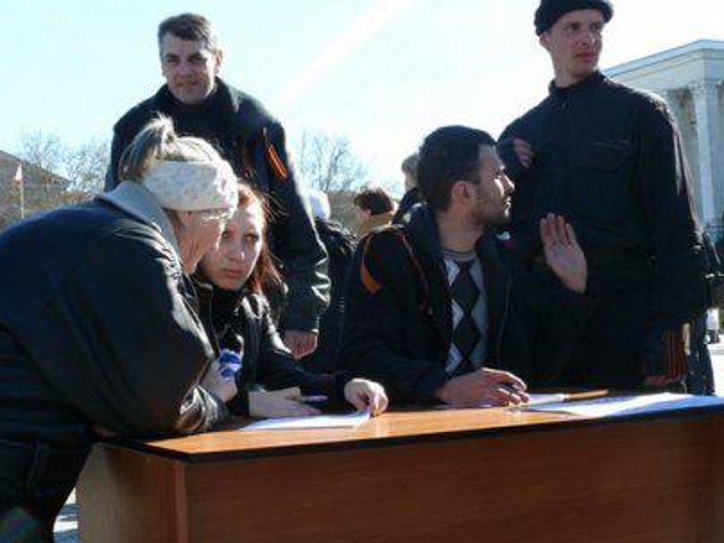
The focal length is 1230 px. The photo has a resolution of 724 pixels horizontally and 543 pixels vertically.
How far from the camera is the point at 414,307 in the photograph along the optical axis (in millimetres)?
3455

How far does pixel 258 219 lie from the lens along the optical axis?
3.16m

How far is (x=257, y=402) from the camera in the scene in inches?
119

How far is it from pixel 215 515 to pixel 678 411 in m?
1.08

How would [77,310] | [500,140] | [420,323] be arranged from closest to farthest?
1. [77,310]
2. [420,323]
3. [500,140]

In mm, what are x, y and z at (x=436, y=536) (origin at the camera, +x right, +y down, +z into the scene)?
(159, 566, 2612)

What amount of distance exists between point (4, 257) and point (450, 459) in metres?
1.02

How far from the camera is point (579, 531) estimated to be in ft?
9.15

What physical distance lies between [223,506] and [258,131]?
7.16 feet

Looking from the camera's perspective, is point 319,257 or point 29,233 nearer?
point 29,233

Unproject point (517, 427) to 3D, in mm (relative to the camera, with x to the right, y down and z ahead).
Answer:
(326, 328, 2585)

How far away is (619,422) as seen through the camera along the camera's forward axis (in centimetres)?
272

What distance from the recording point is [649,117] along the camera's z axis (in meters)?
3.91

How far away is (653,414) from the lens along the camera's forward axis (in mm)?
2722

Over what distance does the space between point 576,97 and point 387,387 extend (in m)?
1.31

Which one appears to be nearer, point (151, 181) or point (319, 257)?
point (151, 181)

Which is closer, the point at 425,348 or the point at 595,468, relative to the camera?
the point at 595,468

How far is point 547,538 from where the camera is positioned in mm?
2751

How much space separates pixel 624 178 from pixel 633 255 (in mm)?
245

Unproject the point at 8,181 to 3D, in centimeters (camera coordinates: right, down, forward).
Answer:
(-999, -252, 3491)

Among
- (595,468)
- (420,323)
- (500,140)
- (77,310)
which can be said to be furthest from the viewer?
(500,140)

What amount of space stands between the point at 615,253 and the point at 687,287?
26 cm

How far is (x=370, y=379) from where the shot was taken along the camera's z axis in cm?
335
